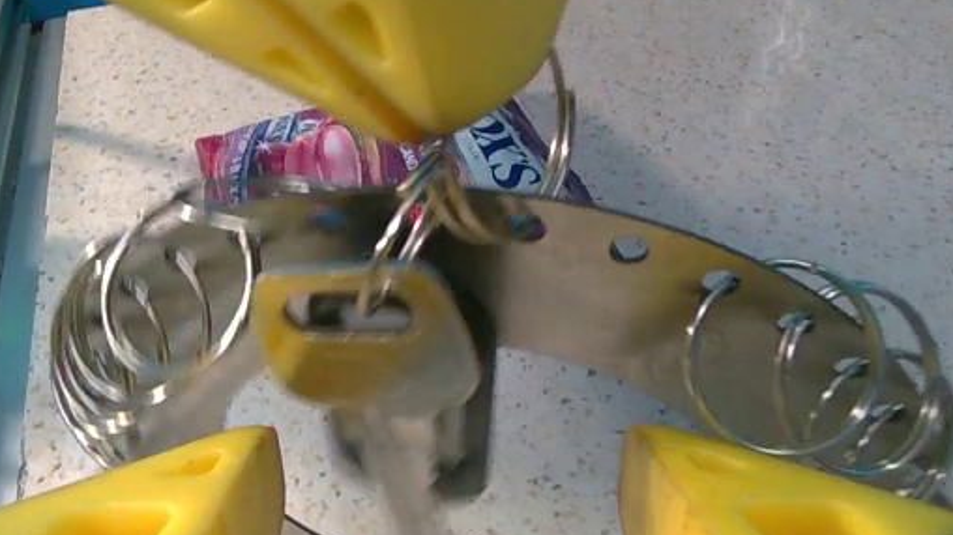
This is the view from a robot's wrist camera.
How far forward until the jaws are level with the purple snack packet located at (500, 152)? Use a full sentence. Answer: Looking down the gripper's axis, the fingertips are behind the purple snack packet located at (500, 152) by 21.6 cm.
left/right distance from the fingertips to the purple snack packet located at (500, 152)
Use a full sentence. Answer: In the left-right direction, the purple snack packet located at (500, 152) is displaced from the claw by 2.3 cm right.
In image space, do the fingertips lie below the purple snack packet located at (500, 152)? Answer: Yes.
